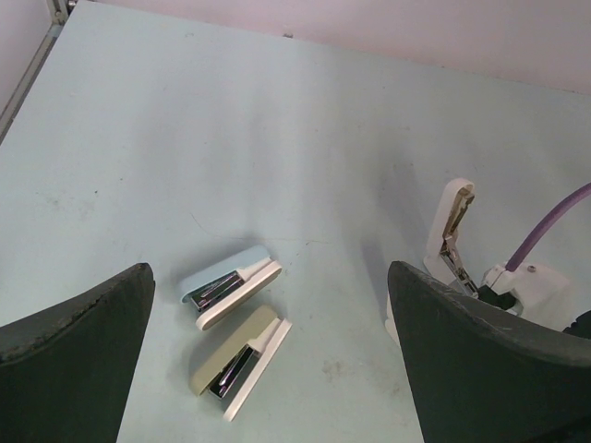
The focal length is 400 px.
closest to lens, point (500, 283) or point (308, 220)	Point (500, 283).
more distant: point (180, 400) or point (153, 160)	Point (153, 160).
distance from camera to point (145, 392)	35 cm.
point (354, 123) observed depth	59 cm.
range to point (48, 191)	43 cm.
